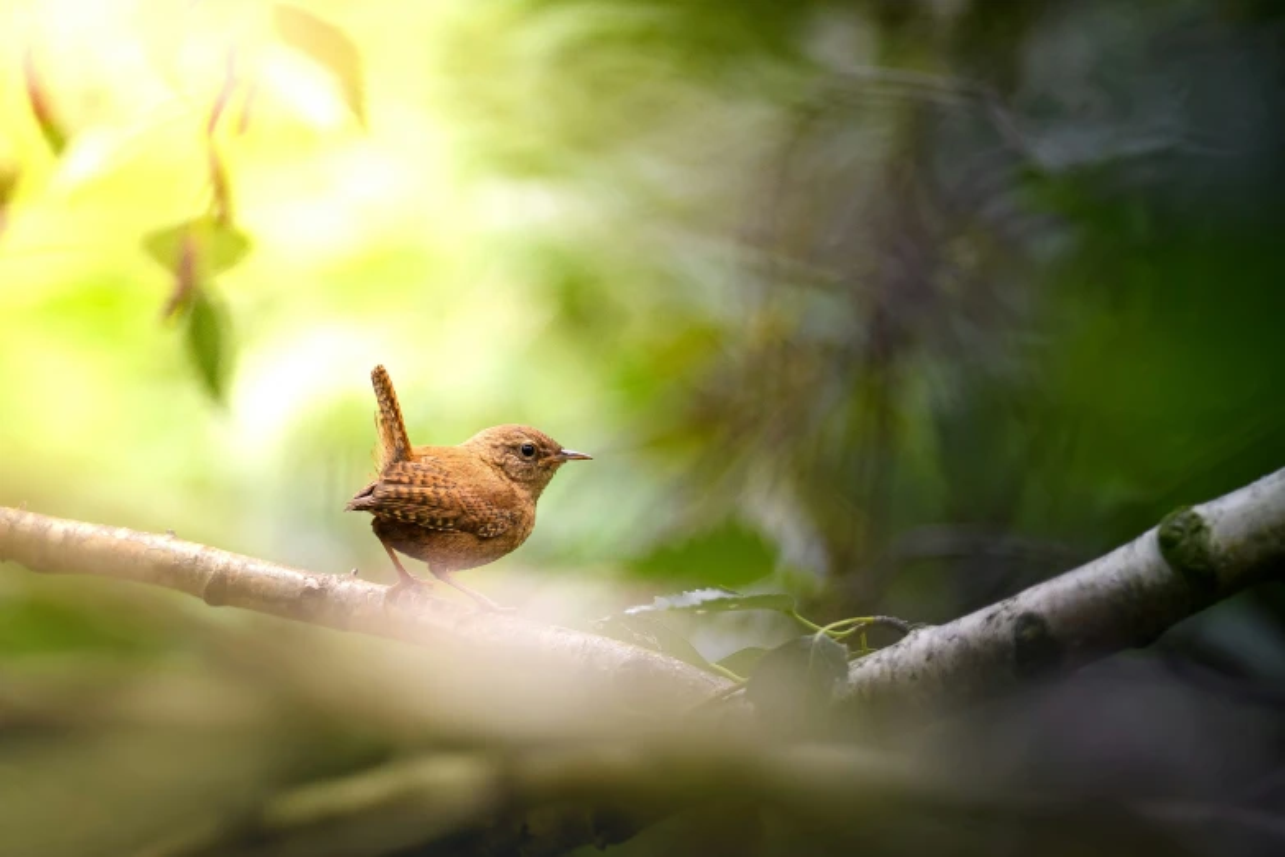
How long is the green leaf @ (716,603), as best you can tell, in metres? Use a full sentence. Judging from the image, the green leaf @ (716,603) is about 0.050 m long.
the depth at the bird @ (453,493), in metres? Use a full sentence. From where the picture was taken, the bird @ (453,493) is about 0.513 m away.
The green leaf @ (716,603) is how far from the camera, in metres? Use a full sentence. From the viewpoint of this photo, the green leaf @ (716,603) is 0.512 m away.
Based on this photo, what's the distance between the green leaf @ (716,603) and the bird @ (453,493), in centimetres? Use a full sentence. The vector from the green leaf @ (716,603) to the bird @ (453,493) has a length of 8.5 cm.
